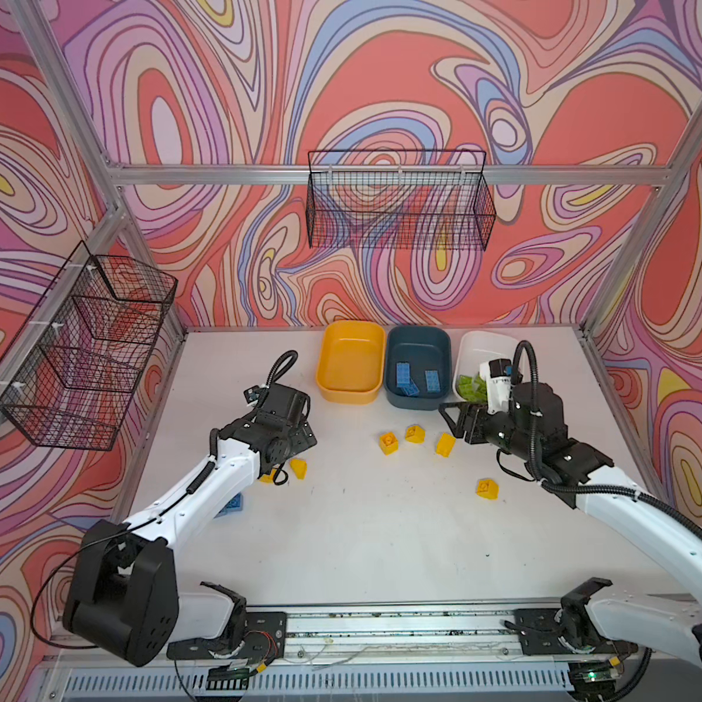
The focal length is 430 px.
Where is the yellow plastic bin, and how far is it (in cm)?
(350, 371), 112.9 cm
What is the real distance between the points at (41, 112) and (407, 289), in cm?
85.4
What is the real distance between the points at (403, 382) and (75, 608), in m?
0.777
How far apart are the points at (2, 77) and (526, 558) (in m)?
1.234
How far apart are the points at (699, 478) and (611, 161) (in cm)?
69.3
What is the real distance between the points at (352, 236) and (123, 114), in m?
0.530
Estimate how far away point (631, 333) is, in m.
1.098
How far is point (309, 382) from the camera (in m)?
1.079
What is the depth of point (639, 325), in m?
1.062
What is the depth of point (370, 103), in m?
0.851
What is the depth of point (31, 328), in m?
0.713
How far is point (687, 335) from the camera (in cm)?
89.8
